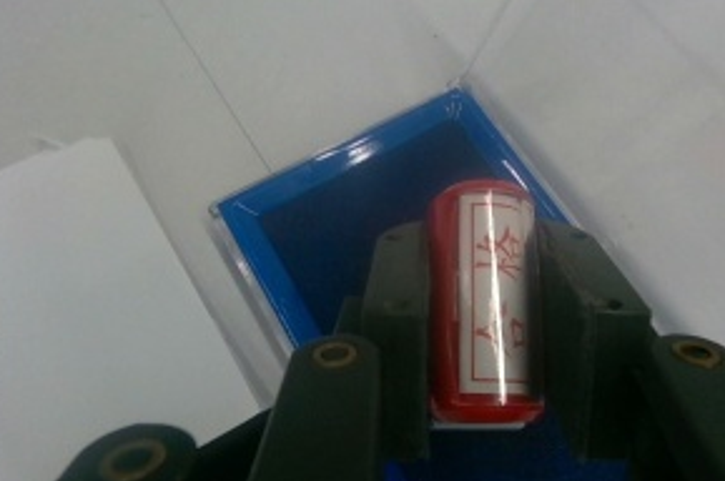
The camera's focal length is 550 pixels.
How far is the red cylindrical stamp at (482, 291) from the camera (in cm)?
9.2
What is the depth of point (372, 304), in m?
0.077
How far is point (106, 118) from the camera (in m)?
0.177
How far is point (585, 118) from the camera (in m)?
0.190
